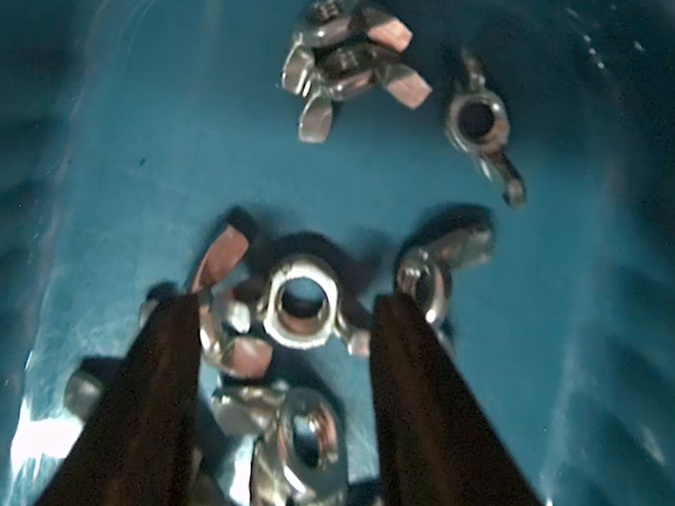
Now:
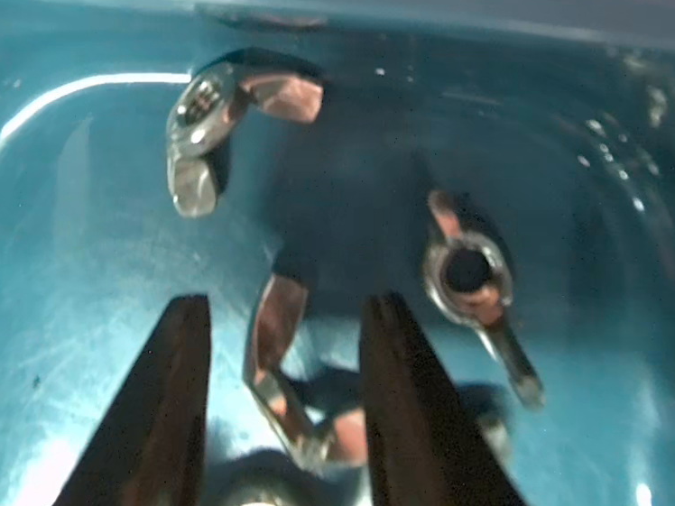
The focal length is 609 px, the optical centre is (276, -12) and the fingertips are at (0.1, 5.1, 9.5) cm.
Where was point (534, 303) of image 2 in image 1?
[523, 150]
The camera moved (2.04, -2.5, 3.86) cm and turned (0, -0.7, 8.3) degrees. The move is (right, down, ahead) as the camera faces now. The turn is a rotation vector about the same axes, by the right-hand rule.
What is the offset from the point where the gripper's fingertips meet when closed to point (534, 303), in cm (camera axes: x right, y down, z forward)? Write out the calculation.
In image 1: (523, 150)
Lens distortion: small
With the camera's turn undone = (523, 150) rotated by (0, 0.7, -8.3) degrees = (553, 113)
Parallax in y = 113 - 303 = -190 px
Pixels from centre = 113 - (-12) = 125 px
Depth = (focal length * move down - pixels from centre * move ahead) / parallax = (609 * (-2.5) - 125 * 3.86) / (-190) = (-1522.5 - 482.5) / (-190) = -2005 / (-190) = 10.6 cm
Right of the camera: about 4.5 cm
Down from the camera: about 5.1 cm
From the fingertips = (right, down, depth) - fingertips = (4.5, 5.1, 10.6) - (0.1, 5.1, 9.5) = (4.4, 0.0, 1.1) cm
Between the fingers? maybe
